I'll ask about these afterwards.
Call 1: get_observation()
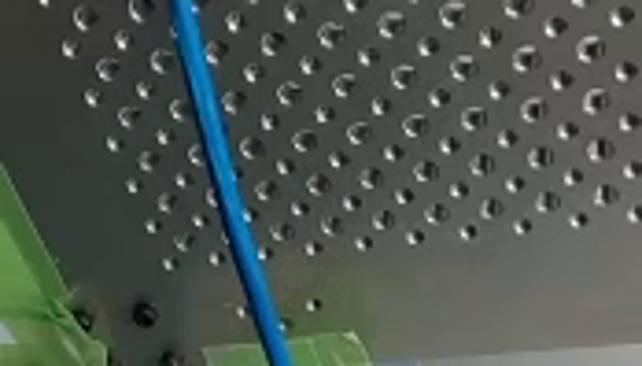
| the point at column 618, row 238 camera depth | 40.5 cm |
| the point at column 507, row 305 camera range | 43.4 cm |
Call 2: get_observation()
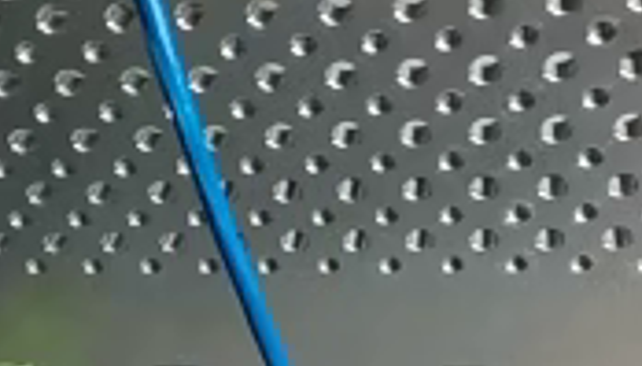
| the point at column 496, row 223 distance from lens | 34.1 cm |
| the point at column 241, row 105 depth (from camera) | 33.1 cm |
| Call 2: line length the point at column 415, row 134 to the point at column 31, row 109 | 11.4 cm |
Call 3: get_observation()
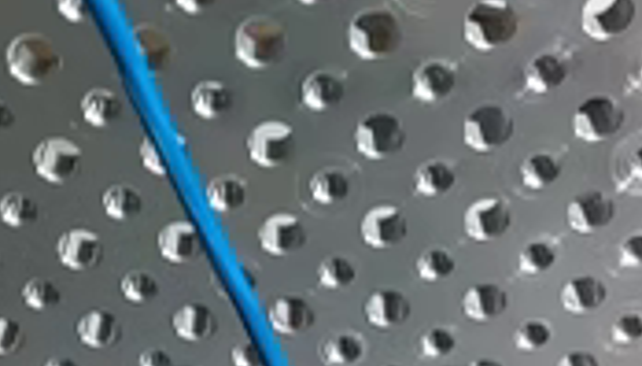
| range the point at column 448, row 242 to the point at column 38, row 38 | 8.5 cm |
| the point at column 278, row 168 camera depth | 20.8 cm |
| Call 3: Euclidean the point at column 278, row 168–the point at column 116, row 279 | 4.1 cm |
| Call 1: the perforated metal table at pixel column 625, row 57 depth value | 35.9 cm |
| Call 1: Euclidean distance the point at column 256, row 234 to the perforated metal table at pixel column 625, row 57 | 15.1 cm |
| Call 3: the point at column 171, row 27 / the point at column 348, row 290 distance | 6.4 cm |
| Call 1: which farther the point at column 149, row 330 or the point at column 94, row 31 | The point at column 149, row 330 |
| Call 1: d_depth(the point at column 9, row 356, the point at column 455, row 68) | 12.7 cm |
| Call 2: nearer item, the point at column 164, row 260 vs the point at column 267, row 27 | The point at column 267, row 27 |
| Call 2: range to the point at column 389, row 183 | 33.5 cm |
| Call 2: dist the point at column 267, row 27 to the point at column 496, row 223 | 9.3 cm |
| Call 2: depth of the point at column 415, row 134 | 32.9 cm |
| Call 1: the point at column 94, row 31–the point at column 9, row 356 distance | 19.1 cm |
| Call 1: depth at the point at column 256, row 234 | 42.6 cm |
